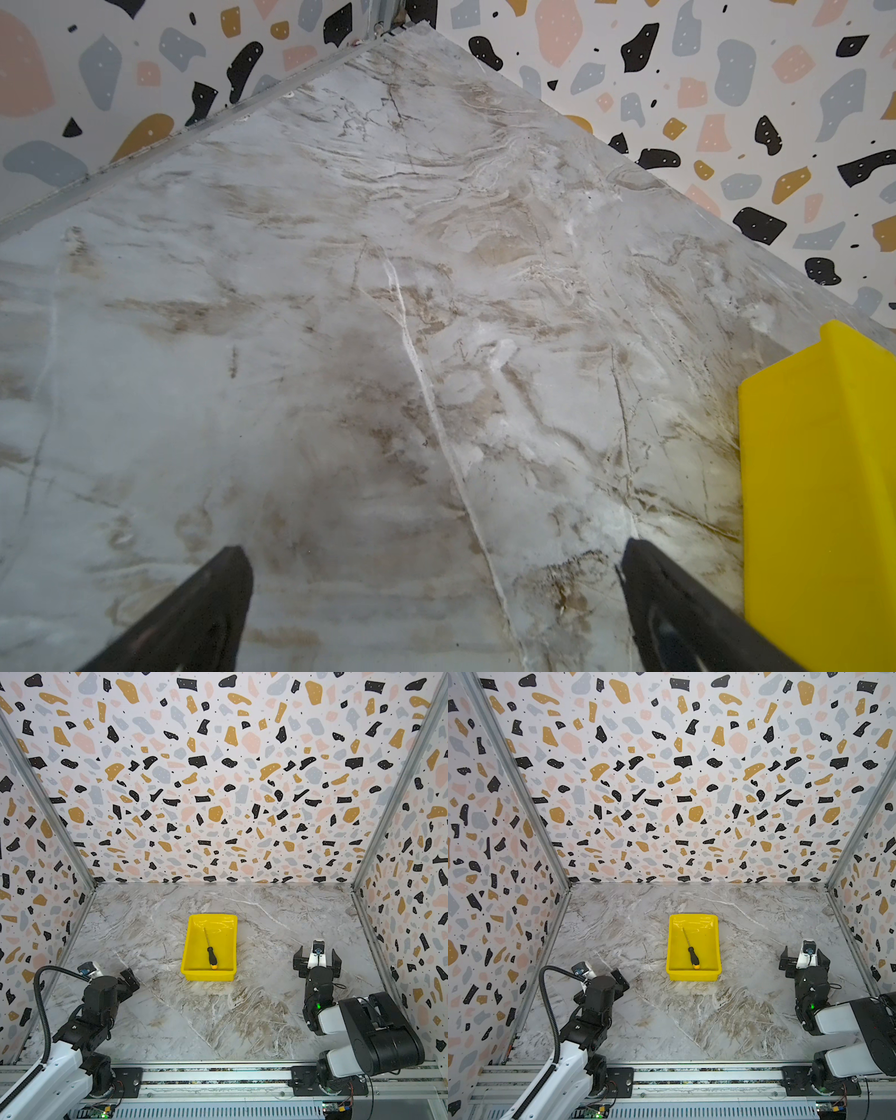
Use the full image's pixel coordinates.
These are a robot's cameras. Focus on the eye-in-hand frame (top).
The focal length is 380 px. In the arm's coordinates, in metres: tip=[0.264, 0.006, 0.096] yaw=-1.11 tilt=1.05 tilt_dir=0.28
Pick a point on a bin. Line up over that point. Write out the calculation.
Bin: pixel (850, 494)
Where the gripper would land: (372, 585)
Offset right in the image ≈ 0.228 m
Offset up in the image ≈ 0.035 m
Image right, in the arm's axes = (cos(yaw), sin(yaw)) = (cos(-1.11), sin(-1.11)) = (0.445, -0.896)
Image up, in the arm's axes = (-sin(yaw), cos(yaw)) = (0.896, 0.445)
Move = offset right * image right + offset up * image up = 0.228 * (0.445, -0.896) + 0.035 * (0.896, 0.445) = (0.133, -0.189) m
Goal = tip + move = (0.264, 0.006) + (0.133, -0.189) = (0.397, -0.183) m
Distance to move = sqrt(0.133^2 + (-0.189)^2) = 0.231 m
Lined up already (within 0.02 m)? 0.231 >= 0.02, so no
